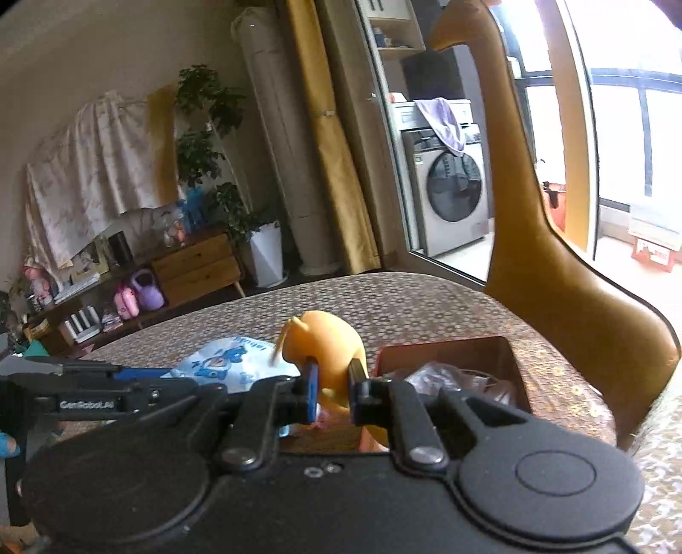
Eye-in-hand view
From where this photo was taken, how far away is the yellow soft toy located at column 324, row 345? I'd estimate 13.9 centimetres.
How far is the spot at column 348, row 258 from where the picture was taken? 175.7 centimetres from the camera.
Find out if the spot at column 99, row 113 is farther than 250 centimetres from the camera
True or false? False
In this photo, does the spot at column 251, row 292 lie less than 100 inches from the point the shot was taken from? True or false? True
